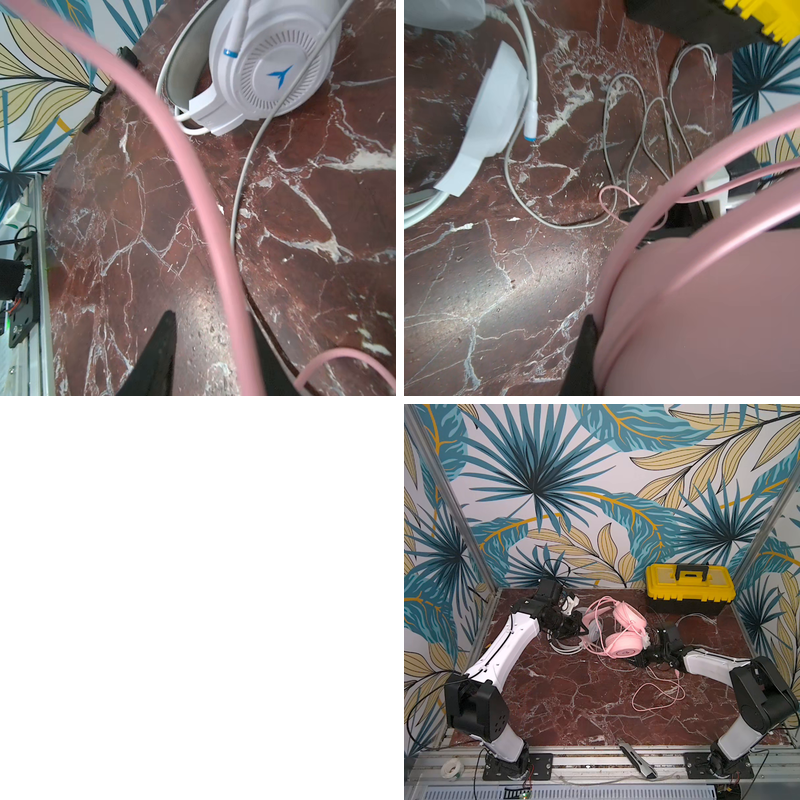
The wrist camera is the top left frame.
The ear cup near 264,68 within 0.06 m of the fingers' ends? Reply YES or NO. NO.
